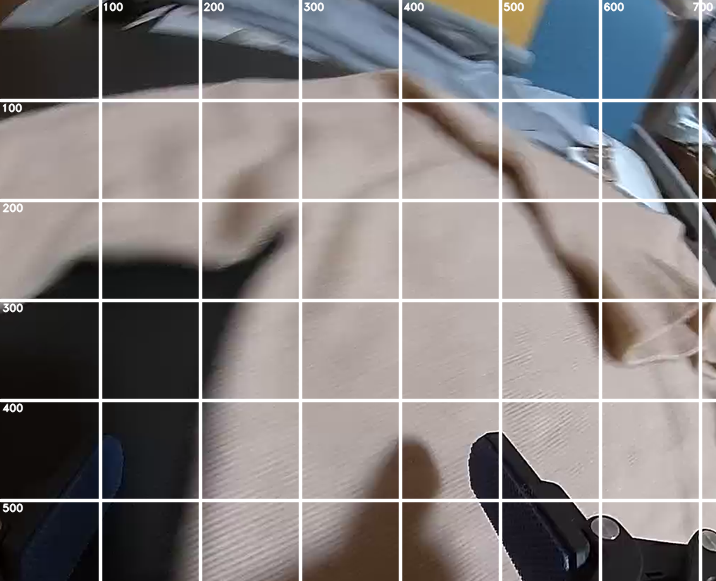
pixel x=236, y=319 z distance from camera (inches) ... 5.5
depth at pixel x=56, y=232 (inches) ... 5.3
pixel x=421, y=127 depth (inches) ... 10.1
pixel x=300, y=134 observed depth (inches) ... 8.2
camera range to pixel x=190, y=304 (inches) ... 5.5
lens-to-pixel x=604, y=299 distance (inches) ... 7.8
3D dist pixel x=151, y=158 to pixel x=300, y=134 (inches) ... 3.0
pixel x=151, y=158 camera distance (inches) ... 6.8
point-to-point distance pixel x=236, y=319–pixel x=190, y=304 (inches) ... 0.7
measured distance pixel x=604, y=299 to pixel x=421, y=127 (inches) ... 5.8
